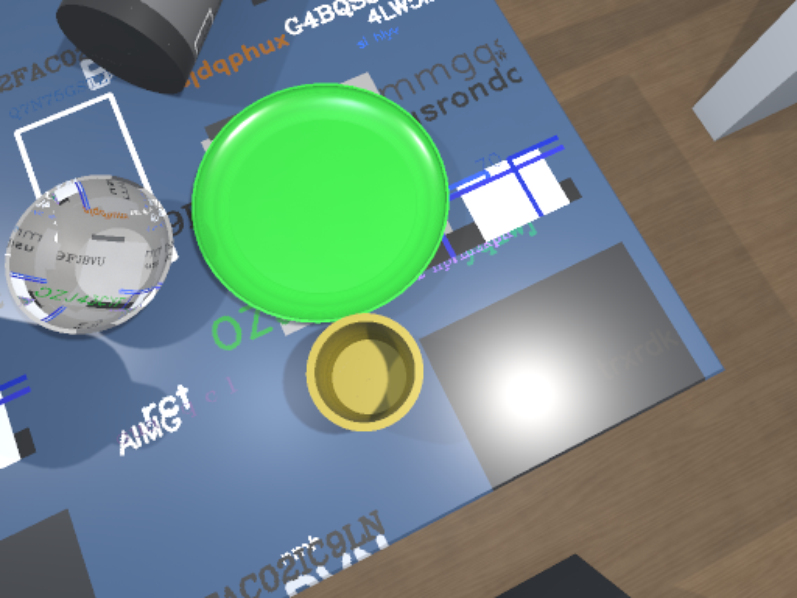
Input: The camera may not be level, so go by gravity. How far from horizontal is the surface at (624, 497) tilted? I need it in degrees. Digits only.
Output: 0
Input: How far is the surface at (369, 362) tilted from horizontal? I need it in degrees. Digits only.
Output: 0
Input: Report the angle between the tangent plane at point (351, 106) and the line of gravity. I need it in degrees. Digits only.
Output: 69
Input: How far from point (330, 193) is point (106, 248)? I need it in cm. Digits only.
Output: 13
